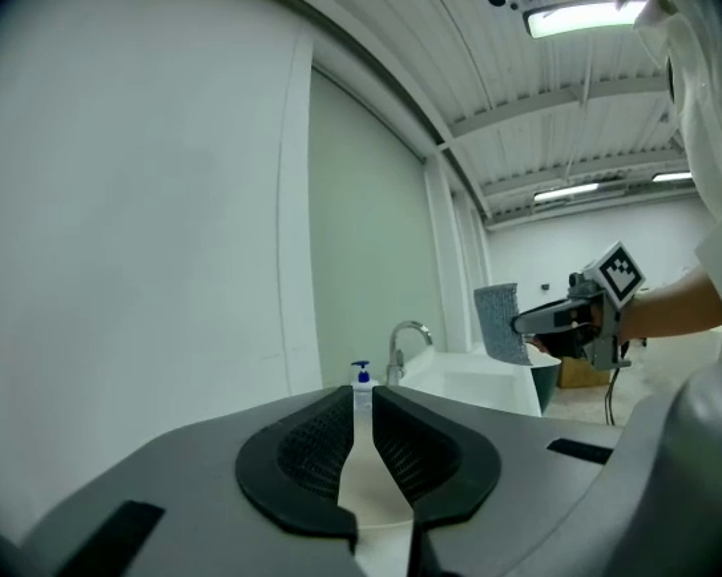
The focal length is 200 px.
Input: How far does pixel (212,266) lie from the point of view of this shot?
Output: 34.1 cm, roughly.
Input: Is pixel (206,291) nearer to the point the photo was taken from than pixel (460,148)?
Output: yes
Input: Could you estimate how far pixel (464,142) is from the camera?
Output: Pixel (464,142) sits about 204.5 cm away.
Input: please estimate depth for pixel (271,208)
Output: 45.2 cm, roughly.
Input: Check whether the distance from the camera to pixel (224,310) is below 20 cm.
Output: no
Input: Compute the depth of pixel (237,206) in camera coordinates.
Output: Roughly 38.6 cm.
